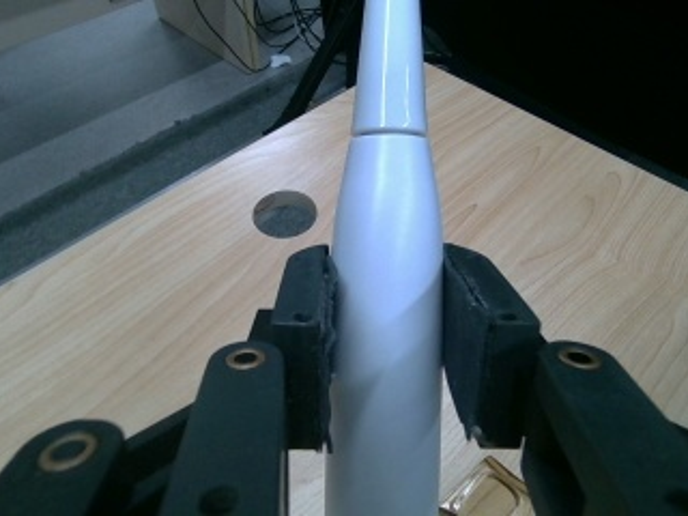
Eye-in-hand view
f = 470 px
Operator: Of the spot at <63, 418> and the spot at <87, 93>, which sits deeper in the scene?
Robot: I'd go with the spot at <87, 93>.
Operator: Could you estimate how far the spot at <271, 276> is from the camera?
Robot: Looks like 32.2 centimetres.
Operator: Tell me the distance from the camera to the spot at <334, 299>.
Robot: The spot at <334, 299> sits about 9.5 centimetres away.
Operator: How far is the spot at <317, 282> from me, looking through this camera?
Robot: Its depth is about 8.7 centimetres.
